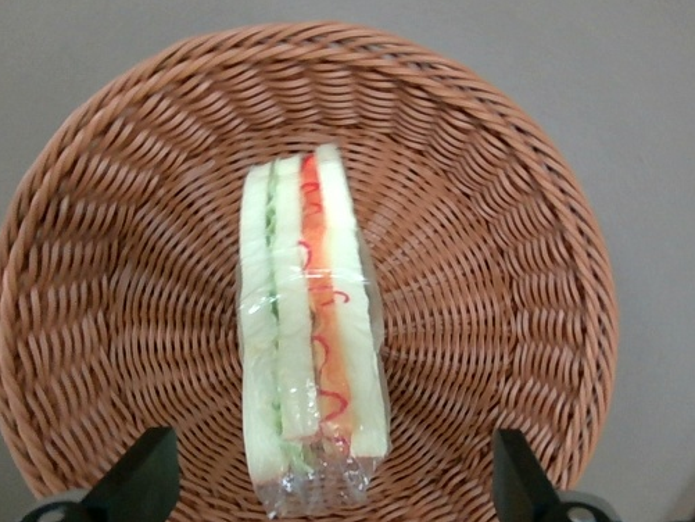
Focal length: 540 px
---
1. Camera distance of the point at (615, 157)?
29.1 centimeters.
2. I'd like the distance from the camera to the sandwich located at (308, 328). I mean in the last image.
20.0 centimeters.
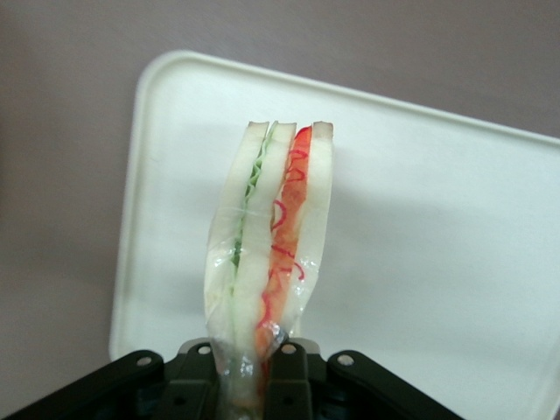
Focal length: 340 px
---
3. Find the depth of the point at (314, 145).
17.2 centimeters.
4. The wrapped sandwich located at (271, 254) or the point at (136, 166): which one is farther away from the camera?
The point at (136, 166).
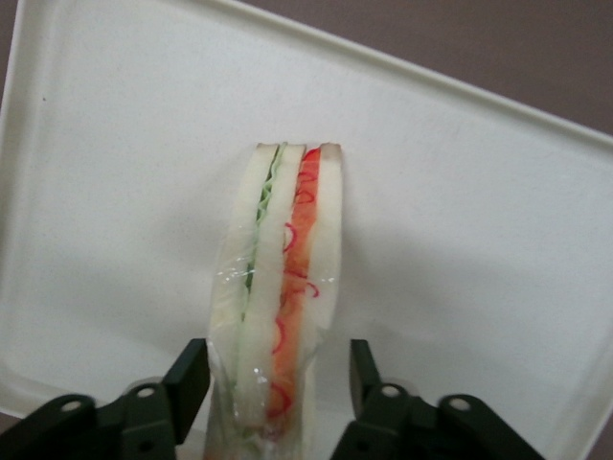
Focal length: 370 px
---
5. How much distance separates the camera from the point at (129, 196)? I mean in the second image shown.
25.4 centimeters.
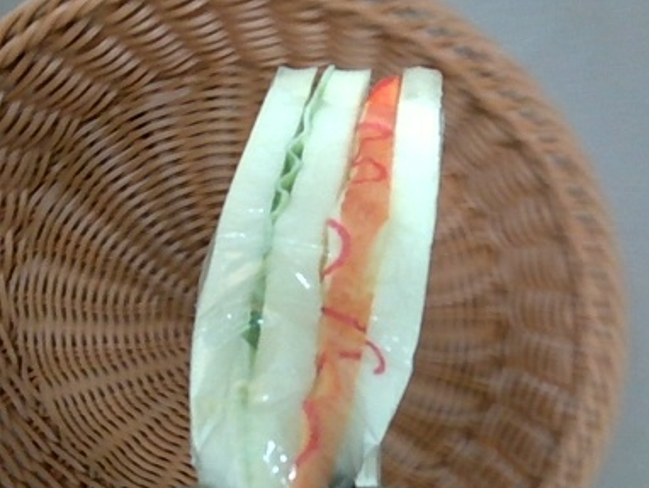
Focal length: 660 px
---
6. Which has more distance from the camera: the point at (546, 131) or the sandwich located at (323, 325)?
The point at (546, 131).
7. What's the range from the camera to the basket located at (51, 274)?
29.3 centimeters.
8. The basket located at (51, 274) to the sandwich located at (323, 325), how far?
19.8 centimeters.
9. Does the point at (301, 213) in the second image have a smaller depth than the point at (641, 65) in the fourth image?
Yes.
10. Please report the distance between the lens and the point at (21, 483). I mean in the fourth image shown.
29.1 centimeters.
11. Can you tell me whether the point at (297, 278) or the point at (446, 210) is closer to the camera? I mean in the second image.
The point at (297, 278).
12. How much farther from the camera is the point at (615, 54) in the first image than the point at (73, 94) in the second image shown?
4.5 centimeters.
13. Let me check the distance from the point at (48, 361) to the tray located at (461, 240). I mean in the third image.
26.5 centimeters.
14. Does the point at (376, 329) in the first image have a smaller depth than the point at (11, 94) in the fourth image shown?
Yes.
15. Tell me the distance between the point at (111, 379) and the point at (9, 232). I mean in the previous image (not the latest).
10.8 centimeters.
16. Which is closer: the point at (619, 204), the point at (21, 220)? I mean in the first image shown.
The point at (21, 220).
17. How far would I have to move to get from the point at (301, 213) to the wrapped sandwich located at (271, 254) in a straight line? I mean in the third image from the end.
2.3 centimeters.
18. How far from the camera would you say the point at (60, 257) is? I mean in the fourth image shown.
29.1 centimeters.
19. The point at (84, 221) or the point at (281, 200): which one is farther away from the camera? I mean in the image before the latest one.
The point at (84, 221).
